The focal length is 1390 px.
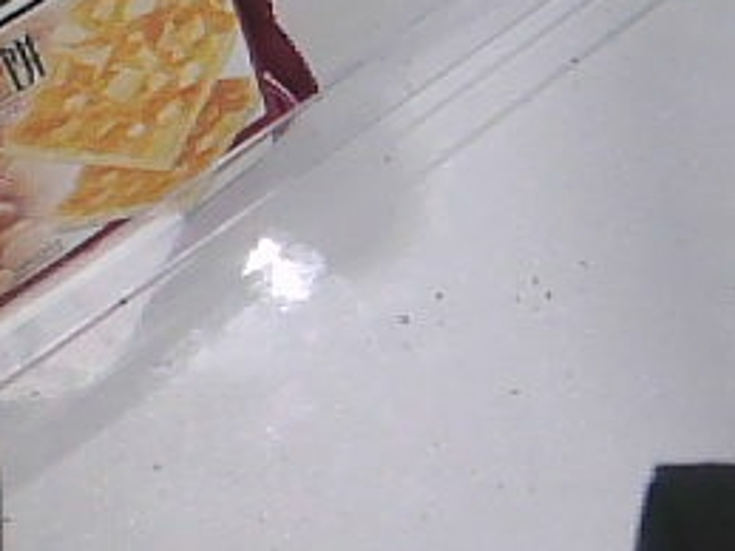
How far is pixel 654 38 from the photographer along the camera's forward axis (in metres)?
0.43

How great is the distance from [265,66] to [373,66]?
0.05 m

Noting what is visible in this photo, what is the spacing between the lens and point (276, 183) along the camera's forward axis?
403 millimetres

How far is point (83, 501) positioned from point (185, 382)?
41 millimetres

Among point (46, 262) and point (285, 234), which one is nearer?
point (46, 262)

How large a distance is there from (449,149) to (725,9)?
4.03 inches

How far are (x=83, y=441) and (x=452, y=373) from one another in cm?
9.9

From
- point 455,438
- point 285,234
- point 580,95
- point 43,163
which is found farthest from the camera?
point 580,95

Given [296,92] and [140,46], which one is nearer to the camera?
[140,46]

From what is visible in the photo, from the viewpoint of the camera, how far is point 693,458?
362 mm

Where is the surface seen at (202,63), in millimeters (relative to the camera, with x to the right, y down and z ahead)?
(-43, -55, 361)

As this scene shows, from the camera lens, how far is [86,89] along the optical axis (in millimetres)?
340

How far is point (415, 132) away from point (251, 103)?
0.06 metres

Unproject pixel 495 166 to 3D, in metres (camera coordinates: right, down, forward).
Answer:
(0.037, -0.032, 0.408)

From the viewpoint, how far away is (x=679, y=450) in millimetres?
364

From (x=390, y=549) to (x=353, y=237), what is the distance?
9.1cm

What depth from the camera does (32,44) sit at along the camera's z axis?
323 mm

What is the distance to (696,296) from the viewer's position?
1.267 ft

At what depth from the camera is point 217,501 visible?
356 mm

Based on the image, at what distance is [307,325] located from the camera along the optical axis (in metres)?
0.38

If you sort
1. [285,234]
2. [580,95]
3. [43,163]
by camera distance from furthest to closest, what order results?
[580,95] > [285,234] > [43,163]

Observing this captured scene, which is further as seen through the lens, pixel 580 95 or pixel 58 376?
pixel 580 95

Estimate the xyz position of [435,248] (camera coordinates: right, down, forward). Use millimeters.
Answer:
(19, -8, 393)
